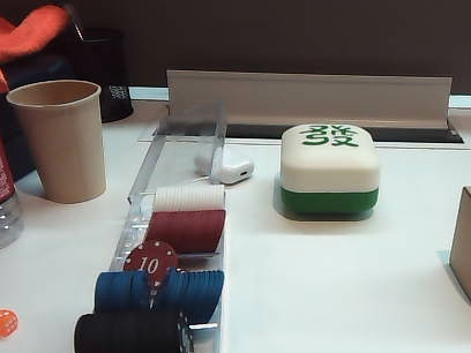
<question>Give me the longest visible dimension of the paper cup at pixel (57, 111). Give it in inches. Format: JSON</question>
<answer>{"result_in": 4.3}</answer>
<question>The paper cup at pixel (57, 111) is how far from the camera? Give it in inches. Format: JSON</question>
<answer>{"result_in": 17.0}</answer>
